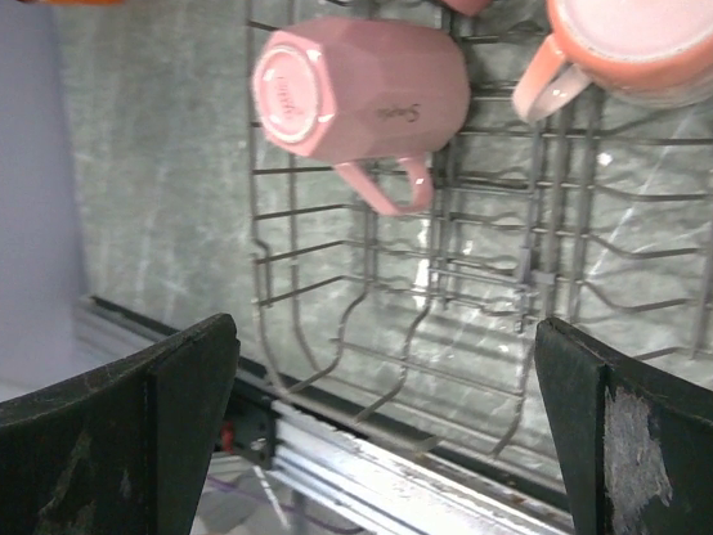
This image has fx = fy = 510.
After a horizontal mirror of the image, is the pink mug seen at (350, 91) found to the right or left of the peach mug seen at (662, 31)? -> Right.
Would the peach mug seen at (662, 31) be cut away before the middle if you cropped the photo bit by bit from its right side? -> Yes.
